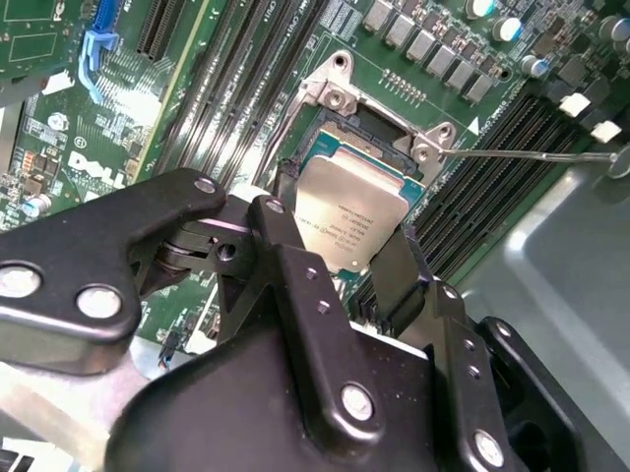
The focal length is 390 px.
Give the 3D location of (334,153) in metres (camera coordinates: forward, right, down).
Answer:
(0.141, 0.007, -0.029)

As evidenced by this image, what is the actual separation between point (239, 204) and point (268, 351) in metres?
0.057

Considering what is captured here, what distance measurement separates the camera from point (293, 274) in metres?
0.084

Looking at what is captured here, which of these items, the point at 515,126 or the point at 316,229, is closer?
the point at 316,229

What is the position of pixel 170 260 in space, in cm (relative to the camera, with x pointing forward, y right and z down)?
(10.1, -3.7, 0.7)

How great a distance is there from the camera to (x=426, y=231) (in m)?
0.199

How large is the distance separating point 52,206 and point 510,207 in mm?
224

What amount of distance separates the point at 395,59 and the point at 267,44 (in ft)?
0.171

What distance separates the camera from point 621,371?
13.2 centimetres

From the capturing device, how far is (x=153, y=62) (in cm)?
15.7

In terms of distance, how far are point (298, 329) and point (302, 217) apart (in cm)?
8.0

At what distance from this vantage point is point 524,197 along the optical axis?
0.188m

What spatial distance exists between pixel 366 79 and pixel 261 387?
137 mm

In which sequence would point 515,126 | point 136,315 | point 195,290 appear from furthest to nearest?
point 195,290, point 515,126, point 136,315

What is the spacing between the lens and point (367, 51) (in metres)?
0.157

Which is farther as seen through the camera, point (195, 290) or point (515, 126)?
point (195, 290)

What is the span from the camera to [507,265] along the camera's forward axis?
196mm

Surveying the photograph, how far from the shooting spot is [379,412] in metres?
0.063

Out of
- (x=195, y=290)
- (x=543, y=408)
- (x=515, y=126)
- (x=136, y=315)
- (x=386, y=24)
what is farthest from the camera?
(x=195, y=290)

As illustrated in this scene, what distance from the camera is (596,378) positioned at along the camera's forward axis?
13.7 centimetres

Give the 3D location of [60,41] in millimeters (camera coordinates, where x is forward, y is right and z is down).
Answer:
(126, -83, -63)

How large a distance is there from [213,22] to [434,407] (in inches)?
5.59

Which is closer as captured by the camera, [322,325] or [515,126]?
[322,325]
